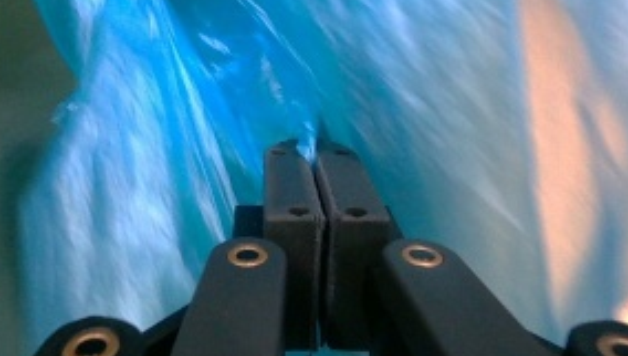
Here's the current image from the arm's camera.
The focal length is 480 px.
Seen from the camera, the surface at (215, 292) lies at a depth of 6.3 centimetres.
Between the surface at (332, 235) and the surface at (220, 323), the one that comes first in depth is the surface at (220, 323).
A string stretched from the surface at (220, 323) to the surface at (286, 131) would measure 7.6 centimetres.
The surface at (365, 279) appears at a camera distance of 8.0 centimetres.
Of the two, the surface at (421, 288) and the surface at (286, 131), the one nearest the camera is the surface at (421, 288).
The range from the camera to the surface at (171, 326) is 6.6 centimetres.
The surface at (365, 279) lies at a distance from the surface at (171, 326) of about 3.2 centimetres.
